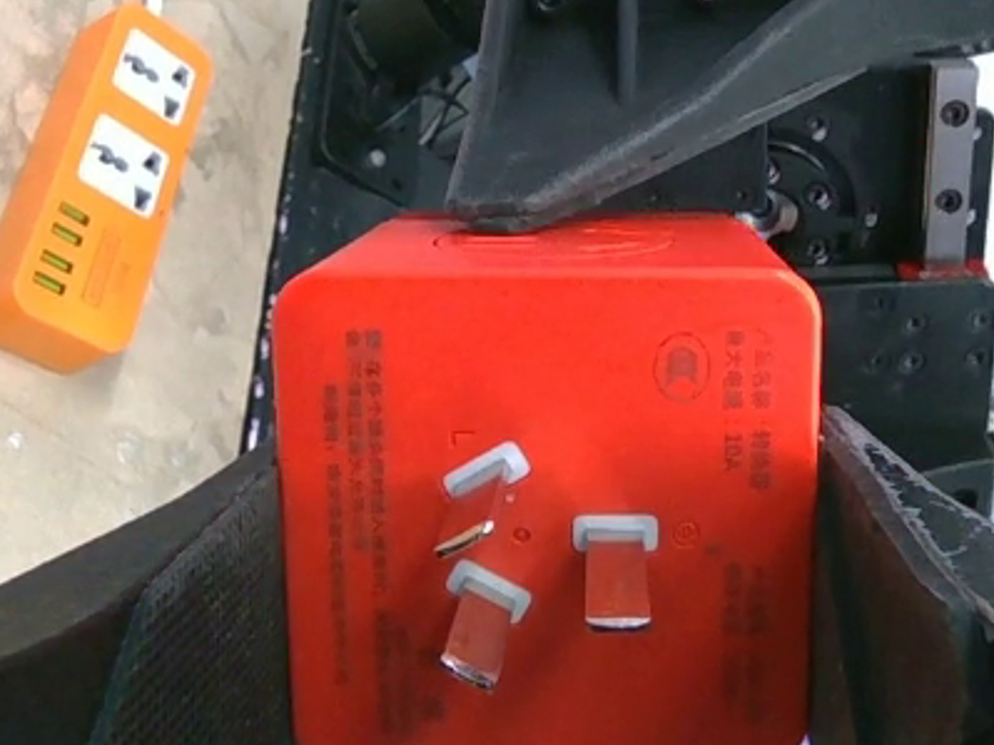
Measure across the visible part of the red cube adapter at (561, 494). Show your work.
Actual size ≈ 5.8 cm
Endpoints: (284, 498), (814, 492)
Apparent size = √((814 − 284)² + (498 − 492)²) = 530 px
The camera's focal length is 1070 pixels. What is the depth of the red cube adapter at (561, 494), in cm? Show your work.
Distance = focal length × actual size ÷ apparent size = 1070 × 5.8 ÷ 530 = 11.7 cm
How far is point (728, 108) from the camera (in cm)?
16.5
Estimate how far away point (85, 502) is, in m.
0.41
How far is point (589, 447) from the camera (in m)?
0.12
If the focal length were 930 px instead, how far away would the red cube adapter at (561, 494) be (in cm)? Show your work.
Distance = focal length × actual size ÷ apparent size = 930 × 5.8 ÷ 530 = 10.2 cm
